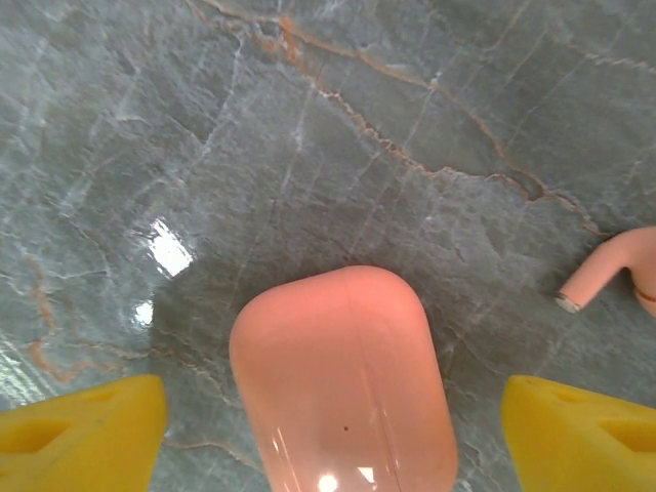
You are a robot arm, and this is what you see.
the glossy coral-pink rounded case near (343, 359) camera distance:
83 mm
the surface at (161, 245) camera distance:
99 mm
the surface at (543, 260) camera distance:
98 mm
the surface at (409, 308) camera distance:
85 mm
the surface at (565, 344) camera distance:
101 mm
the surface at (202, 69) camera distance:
92 mm
